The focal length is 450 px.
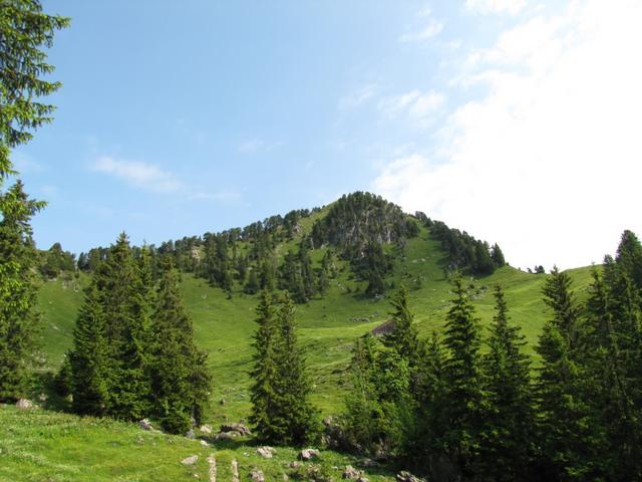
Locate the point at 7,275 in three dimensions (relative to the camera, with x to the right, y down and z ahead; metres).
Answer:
(-13.71, 1.51, 19.66)

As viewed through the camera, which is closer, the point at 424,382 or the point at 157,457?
the point at 157,457

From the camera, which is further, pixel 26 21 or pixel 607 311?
pixel 607 311

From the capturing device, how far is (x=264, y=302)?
189ft

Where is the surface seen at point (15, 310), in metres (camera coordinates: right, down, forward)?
(-16.26, 3.71, 23.92)

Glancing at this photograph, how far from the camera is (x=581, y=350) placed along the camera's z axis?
4412 cm

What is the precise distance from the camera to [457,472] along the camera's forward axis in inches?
1567

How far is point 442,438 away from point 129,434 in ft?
89.1

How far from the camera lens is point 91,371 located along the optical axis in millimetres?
49375

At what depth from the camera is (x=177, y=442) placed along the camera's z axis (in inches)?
1582

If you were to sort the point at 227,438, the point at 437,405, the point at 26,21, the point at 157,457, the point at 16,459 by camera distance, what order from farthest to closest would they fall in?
1. the point at 227,438
2. the point at 437,405
3. the point at 157,457
4. the point at 16,459
5. the point at 26,21

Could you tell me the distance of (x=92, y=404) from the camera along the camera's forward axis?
4962 cm

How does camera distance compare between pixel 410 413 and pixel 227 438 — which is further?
pixel 227 438

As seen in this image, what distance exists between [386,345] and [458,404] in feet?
52.4

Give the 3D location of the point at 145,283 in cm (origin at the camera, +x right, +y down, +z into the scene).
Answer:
(-2195, 534, 5634)

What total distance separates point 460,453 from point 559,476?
7928mm

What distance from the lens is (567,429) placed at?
36.7 meters

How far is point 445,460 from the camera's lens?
40.3 m

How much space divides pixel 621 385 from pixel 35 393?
6722 centimetres

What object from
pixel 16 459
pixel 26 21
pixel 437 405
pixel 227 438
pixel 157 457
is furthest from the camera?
pixel 227 438

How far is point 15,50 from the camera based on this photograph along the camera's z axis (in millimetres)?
18625

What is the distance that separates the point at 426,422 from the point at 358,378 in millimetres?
13035

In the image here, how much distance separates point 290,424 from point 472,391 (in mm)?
21612
